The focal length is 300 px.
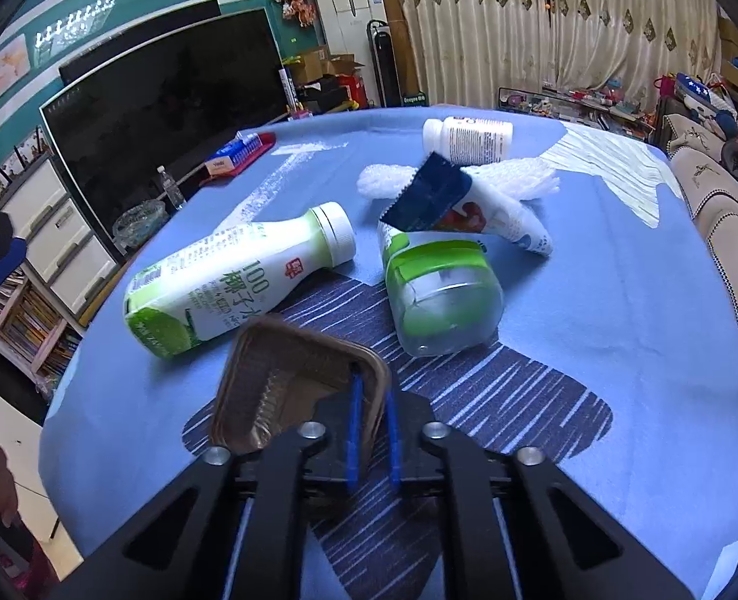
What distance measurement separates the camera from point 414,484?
0.062 metres

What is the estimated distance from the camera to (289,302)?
0.189m

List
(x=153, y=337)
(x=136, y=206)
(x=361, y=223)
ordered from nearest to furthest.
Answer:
(x=153, y=337)
(x=361, y=223)
(x=136, y=206)

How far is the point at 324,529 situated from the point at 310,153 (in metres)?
0.374

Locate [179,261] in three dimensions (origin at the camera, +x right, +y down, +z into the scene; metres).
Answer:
(-0.113, -0.023, 0.154)

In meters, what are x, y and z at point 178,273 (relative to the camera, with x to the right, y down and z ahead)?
(-0.108, -0.015, 0.147)

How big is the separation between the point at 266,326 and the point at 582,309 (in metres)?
0.169

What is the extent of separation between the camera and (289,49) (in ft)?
5.412

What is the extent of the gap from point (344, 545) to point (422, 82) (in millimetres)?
2985

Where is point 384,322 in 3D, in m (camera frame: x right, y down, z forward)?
(0.008, 0.013, 0.167)

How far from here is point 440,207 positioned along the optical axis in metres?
0.114

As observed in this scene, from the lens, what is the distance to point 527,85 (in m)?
1.804

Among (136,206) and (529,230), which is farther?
(136,206)

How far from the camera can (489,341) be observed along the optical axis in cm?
14.7

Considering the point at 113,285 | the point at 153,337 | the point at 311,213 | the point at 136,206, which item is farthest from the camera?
the point at 136,206

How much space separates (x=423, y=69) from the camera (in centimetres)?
209.7

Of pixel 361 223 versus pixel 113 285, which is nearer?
pixel 361 223

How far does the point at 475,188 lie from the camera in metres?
0.109

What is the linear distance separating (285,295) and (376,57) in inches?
91.86

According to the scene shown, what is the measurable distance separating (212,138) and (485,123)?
169.7 cm

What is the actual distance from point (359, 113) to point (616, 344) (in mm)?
379

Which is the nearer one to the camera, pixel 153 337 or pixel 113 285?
pixel 153 337

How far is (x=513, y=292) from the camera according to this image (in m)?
0.163
